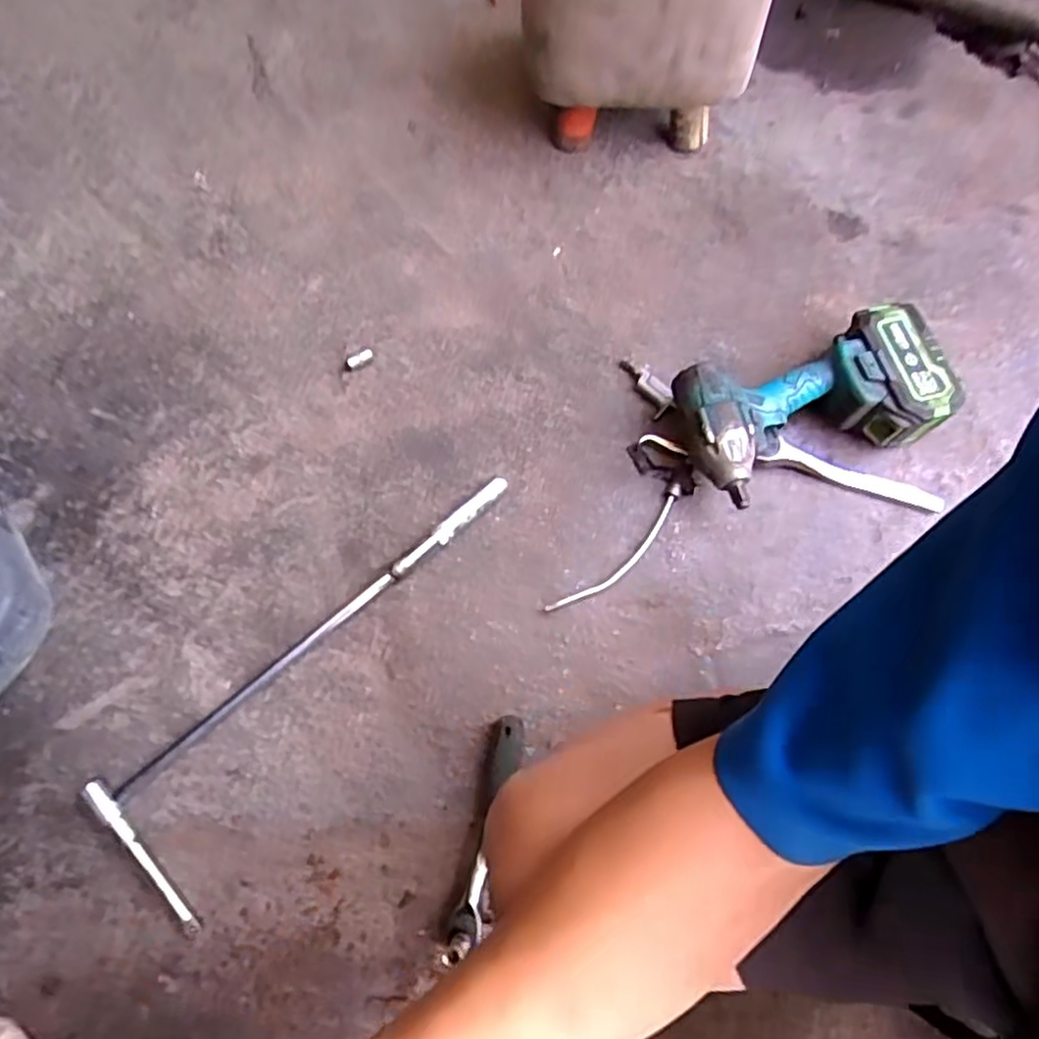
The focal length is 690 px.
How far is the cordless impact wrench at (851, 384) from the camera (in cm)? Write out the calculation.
Edge pixels: (673, 400), (963, 400)
Physical size parallel to the image plane ≈ 29.5 cm
Size in pixels = 963 − 673 = 290 px
Distance from the camera = focal length × physical size ÷ size in pixels = 690 × 29.5 ÷ 290 = 70.2 cm
